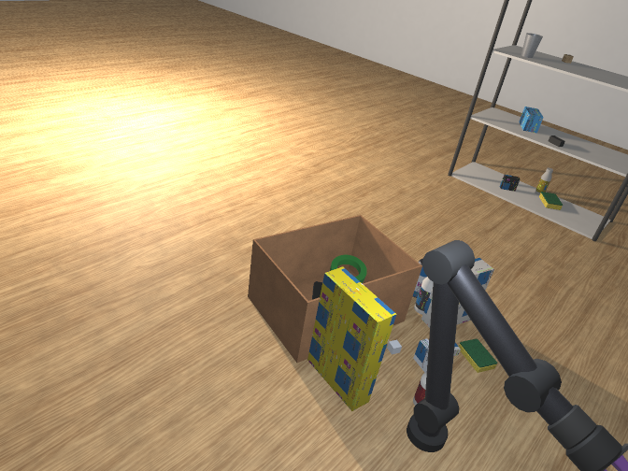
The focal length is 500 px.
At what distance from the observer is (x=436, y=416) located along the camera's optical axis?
44.94 inches

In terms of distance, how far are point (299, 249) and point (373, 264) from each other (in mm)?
255

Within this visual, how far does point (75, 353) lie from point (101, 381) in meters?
0.124

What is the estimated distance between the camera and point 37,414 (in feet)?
3.731

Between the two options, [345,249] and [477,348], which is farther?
[345,249]

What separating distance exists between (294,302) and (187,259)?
0.539m

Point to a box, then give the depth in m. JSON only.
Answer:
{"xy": [349, 336], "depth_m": 1.203}

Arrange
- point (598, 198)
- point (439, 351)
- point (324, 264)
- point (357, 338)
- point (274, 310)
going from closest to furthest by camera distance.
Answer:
point (439, 351)
point (357, 338)
point (274, 310)
point (324, 264)
point (598, 198)

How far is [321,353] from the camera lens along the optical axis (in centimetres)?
132.4

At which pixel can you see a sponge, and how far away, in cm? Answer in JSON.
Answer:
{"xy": [478, 355], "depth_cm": 147.0}

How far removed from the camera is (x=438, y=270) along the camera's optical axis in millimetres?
1022

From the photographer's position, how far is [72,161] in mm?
2137

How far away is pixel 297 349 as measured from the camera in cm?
135.9

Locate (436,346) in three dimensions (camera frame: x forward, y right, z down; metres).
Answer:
(1.099, 0.268, 0.242)

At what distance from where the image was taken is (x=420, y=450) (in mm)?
1208

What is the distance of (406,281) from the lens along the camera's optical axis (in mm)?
1468

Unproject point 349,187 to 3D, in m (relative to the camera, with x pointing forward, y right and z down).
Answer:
(2.304, 0.165, -0.220)

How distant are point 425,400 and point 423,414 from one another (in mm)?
32

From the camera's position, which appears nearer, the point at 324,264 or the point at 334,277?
the point at 334,277
